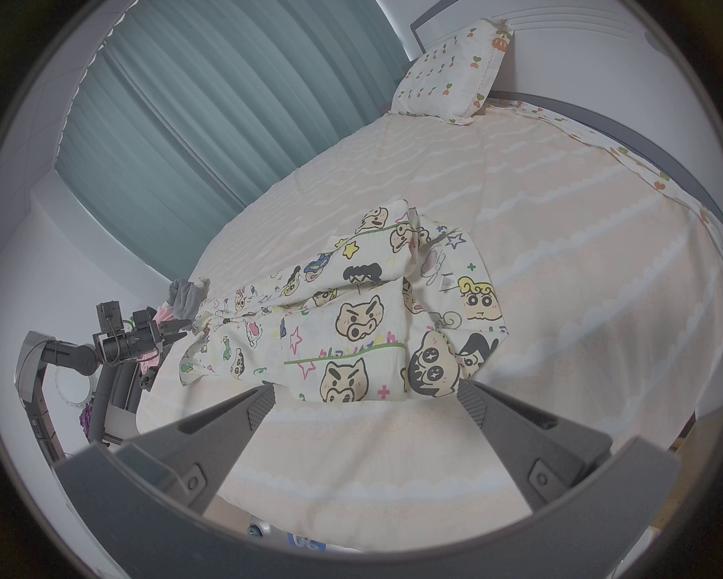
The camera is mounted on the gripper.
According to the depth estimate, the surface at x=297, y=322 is 20.4 cm from the camera.
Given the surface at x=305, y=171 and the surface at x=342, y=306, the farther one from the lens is the surface at x=305, y=171.
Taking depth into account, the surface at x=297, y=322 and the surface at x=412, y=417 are 14.5 cm apart.
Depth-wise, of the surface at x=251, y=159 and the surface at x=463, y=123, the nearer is the surface at x=463, y=123.
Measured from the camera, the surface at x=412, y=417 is 13.8 cm away.
